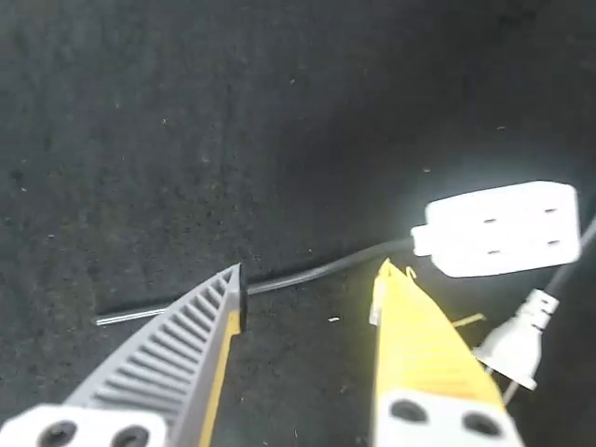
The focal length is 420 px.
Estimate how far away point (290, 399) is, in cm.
18.1
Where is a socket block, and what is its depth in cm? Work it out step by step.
Position in the image: (498, 228)
Endpoints: (489, 189), (503, 273)
Apparent size = √((503 - 489)² + (273 - 189)²) = 85 px
Real size ≈ 2.9 cm
Distance = focal length · real size / apparent size = 420 · 2.9 / 85 = 14.3 cm
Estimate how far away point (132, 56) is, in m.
0.161
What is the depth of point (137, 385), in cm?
8.1
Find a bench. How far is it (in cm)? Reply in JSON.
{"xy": [141, 112], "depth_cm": 16.4}
